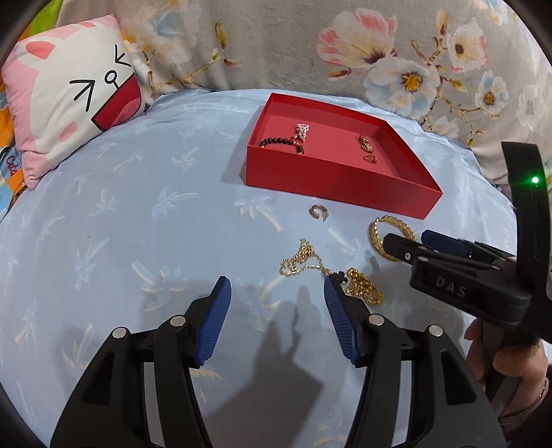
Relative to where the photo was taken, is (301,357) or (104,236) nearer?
(301,357)

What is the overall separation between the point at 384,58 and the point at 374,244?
0.469m

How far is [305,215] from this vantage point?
0.209m

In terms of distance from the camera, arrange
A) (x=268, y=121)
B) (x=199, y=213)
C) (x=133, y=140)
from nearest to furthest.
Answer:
(x=199, y=213) < (x=133, y=140) < (x=268, y=121)

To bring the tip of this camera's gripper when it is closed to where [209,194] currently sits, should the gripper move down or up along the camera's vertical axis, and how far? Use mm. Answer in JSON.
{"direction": "up", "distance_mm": 64}

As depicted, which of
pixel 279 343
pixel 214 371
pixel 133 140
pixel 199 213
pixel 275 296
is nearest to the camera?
pixel 214 371

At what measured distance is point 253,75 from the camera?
16.34 inches

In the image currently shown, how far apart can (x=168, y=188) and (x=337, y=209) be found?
18.6 cm

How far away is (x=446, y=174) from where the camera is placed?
0.341m

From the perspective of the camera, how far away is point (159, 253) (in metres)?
0.155

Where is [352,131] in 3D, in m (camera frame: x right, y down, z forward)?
(0.157, -0.190, 0.390)

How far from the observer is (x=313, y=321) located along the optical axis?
138 millimetres

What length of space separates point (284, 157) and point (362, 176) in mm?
83

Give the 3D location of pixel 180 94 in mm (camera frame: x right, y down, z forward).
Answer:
(-236, -321, 417)

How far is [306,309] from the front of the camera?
143 mm

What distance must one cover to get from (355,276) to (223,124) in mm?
314

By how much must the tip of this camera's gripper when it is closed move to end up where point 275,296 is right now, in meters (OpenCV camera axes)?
(0.000, 0.018, 0.017)

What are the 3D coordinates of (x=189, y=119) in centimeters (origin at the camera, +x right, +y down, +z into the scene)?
(-15.5, -18.6, 32.5)

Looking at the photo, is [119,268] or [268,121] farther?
[268,121]

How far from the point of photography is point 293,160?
0.200 m

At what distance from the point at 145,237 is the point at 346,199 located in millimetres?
210

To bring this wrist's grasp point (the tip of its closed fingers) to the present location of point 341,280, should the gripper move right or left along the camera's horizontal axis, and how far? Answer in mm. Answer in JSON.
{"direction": "right", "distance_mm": 52}

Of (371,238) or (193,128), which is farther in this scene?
(193,128)

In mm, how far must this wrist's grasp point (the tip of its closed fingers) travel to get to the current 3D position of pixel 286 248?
51

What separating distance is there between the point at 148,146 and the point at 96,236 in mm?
176

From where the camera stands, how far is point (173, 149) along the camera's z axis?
0.869ft

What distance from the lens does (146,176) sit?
0.716 ft
